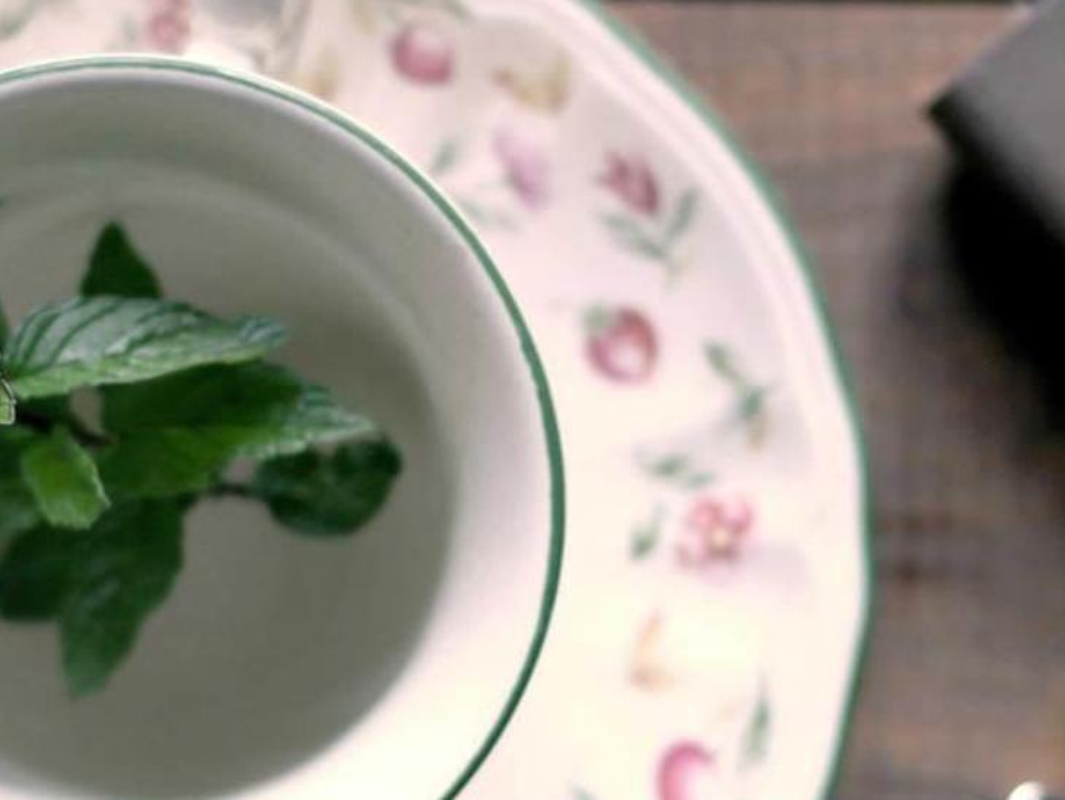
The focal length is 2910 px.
Physically, the mint leaf at (123, 342) is about 2.7 cm in length.
